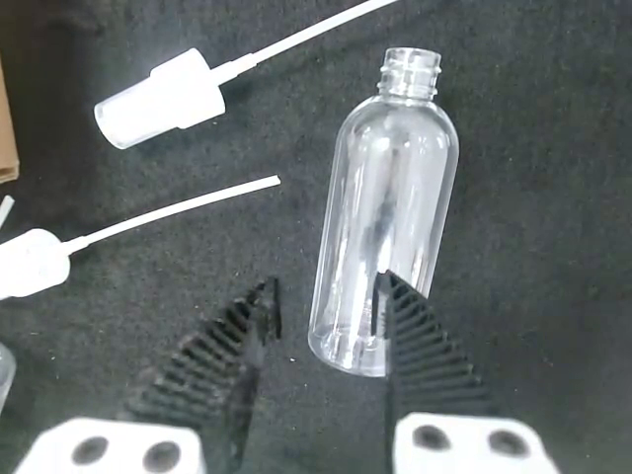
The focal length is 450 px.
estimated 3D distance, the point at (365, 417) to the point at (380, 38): 16cm
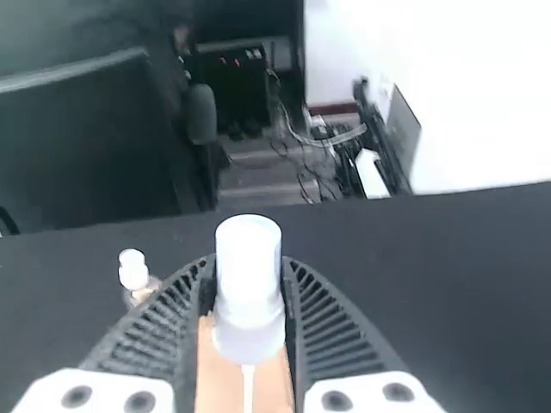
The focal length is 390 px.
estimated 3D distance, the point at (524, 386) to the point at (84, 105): 66cm
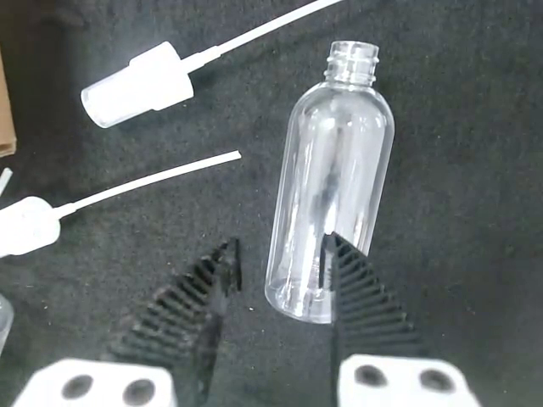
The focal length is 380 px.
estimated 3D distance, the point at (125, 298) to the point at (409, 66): 18cm
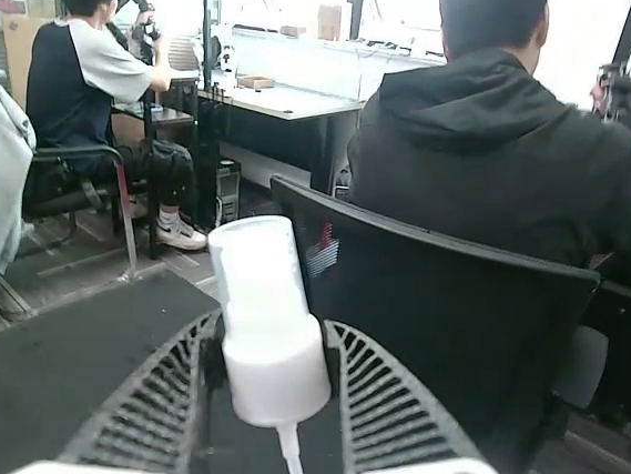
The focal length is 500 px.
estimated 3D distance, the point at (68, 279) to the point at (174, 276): 129cm
